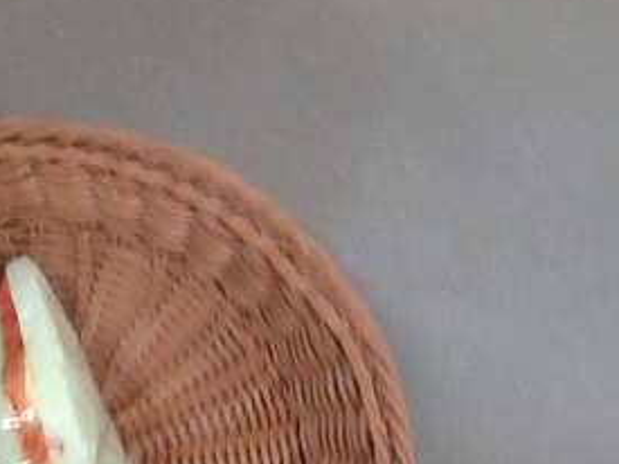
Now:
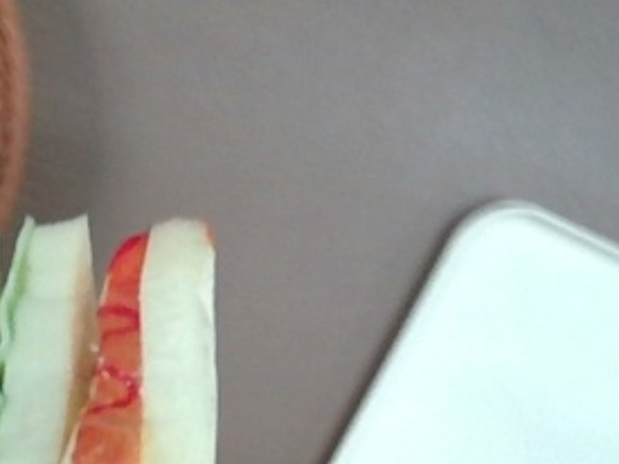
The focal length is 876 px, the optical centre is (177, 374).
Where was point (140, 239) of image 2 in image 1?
moved
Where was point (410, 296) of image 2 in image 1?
out of view
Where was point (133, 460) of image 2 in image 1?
out of view
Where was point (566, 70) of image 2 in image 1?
out of view
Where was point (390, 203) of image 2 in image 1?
out of view
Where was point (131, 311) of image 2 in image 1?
moved
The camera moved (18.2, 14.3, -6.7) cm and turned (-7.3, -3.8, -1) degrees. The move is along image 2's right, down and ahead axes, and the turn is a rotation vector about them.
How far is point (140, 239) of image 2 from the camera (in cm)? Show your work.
Match in image 1: it moved, so can't triangulate
Depth ≈ 14.7 cm
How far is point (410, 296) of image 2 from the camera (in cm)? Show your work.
Match in image 1: out of view, so can't triangulate
Depth ≈ 47.9 cm
